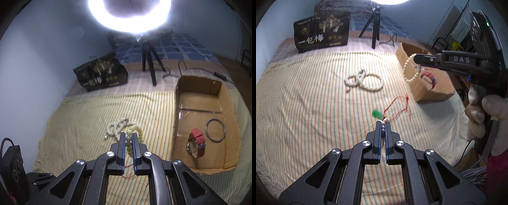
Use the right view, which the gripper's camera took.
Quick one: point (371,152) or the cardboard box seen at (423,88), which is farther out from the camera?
cardboard box seen at (423,88)

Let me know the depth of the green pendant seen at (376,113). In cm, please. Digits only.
22.7

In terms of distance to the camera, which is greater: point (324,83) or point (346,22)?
point (346,22)

